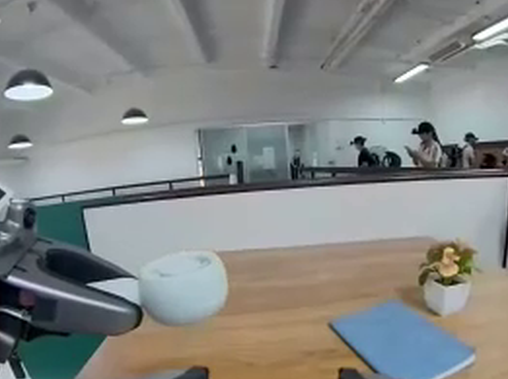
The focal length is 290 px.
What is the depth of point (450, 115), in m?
5.753
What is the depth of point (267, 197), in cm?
106.4
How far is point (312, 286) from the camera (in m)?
0.730
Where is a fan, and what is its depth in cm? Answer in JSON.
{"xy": [181, 286], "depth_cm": 21.6}
